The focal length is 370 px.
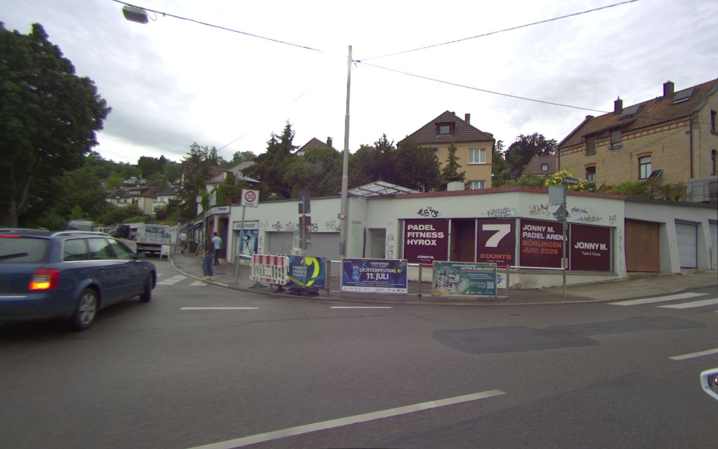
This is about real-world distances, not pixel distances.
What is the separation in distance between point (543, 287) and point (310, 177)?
1719 centimetres

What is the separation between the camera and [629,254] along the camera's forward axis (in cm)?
1651

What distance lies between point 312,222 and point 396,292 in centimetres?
804

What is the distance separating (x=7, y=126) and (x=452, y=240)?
81.1 feet

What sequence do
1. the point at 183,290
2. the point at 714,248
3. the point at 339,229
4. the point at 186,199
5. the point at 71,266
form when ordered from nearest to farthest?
1. the point at 71,266
2. the point at 183,290
3. the point at 339,229
4. the point at 714,248
5. the point at 186,199

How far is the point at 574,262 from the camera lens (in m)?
14.5

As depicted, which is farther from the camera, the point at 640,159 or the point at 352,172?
the point at 640,159

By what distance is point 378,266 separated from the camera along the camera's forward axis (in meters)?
10.3

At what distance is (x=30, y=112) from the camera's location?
2241 centimetres

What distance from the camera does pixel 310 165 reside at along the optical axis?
25957mm

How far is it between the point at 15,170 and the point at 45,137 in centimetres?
281

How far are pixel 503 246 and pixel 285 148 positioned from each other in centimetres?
2319

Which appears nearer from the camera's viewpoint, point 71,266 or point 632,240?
point 71,266

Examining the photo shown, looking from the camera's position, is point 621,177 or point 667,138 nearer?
point 667,138

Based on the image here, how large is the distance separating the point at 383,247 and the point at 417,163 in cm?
696

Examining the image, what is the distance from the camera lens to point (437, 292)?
1018 cm

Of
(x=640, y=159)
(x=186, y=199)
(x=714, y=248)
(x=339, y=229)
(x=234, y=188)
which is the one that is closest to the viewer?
(x=339, y=229)

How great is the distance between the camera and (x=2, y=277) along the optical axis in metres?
4.64

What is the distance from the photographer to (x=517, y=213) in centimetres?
1326

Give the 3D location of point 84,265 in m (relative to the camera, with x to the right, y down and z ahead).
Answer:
(-4.30, 0.57, 5.71)

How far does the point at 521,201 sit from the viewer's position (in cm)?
1322

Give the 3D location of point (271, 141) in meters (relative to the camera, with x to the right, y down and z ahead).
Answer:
(-7.87, -7.15, 32.05)

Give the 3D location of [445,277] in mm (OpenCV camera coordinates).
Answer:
(2325, 1331, 10165)
